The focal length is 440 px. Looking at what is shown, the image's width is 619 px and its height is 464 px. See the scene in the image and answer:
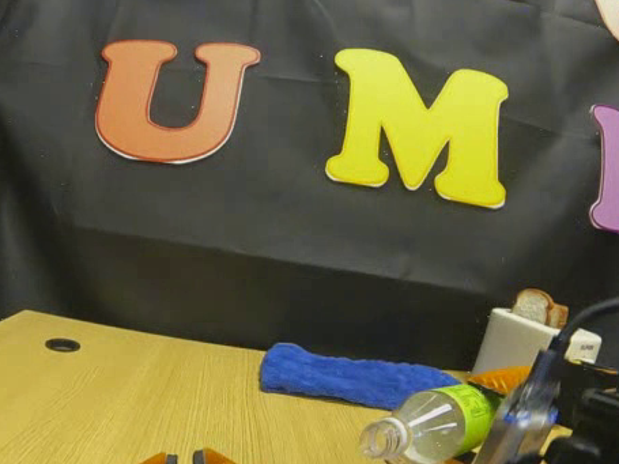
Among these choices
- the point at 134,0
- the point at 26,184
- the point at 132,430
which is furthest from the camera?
the point at 134,0

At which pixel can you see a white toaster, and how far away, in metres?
[528, 331], 0.594 metres

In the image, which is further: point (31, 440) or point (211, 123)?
point (211, 123)

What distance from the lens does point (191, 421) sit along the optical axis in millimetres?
408

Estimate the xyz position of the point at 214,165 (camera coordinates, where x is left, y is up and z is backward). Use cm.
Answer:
(16.3, 13.5, -74.8)

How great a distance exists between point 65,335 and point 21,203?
32.8cm

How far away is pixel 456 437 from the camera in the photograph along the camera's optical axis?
0.759 feet

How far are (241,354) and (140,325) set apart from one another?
19.4 cm

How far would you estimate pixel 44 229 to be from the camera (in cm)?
69.9

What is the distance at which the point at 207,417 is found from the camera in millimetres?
429

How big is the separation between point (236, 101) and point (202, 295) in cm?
41.2

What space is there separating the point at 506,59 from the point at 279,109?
530 mm

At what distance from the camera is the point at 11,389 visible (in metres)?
0.356

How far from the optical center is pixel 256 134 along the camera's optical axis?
76.4 centimetres

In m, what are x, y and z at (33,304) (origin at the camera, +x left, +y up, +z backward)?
(0.520, -0.150, -0.694)

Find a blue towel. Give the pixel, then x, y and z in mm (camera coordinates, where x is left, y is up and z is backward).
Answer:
(351, 374), at (-71, -234, -612)

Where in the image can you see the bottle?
[431,421]

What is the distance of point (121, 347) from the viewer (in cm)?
58.9

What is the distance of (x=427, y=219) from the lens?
29.91 inches

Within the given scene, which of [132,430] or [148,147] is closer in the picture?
[132,430]
